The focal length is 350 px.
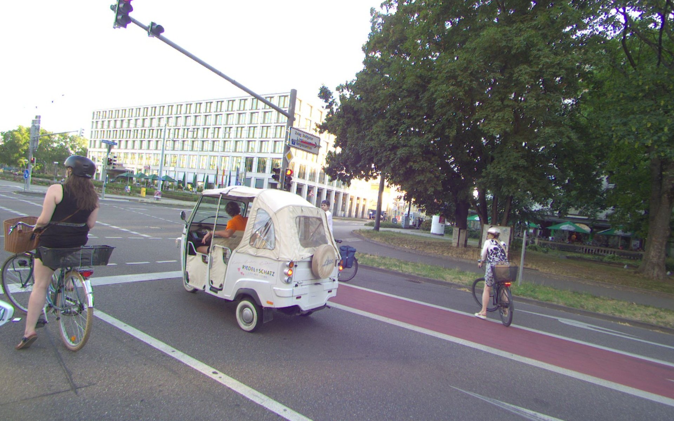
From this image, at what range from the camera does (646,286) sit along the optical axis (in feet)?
42.0

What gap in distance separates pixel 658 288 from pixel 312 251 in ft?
48.0

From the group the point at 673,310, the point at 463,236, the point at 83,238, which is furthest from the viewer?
the point at 463,236

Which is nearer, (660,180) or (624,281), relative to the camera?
(624,281)

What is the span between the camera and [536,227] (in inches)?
1481

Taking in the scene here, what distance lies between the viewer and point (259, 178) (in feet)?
235

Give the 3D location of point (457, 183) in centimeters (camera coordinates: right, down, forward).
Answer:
(680, -201, 1970)

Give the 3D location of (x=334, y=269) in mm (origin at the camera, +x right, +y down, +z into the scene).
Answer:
(-55, 635, 4585)

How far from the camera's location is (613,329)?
7.23 metres

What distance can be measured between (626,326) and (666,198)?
9.62 metres

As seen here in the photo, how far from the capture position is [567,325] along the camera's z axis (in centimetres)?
695

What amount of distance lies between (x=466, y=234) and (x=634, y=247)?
34365mm

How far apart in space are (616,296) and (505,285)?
7880 mm

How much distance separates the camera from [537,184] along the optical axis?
12.5 m

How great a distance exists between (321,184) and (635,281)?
227ft

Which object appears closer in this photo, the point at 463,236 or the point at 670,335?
the point at 670,335

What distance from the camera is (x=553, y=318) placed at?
7.49 meters

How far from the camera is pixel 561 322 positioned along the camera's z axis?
730cm

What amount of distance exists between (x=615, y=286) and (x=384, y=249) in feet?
29.8

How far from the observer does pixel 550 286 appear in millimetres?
11178

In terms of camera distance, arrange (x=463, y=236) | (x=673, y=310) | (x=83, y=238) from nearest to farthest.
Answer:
(x=83, y=238) → (x=673, y=310) → (x=463, y=236)

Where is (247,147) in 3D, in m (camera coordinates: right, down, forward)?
(-19.50, -14.99, 74.39)

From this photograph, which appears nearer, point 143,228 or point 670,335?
point 670,335
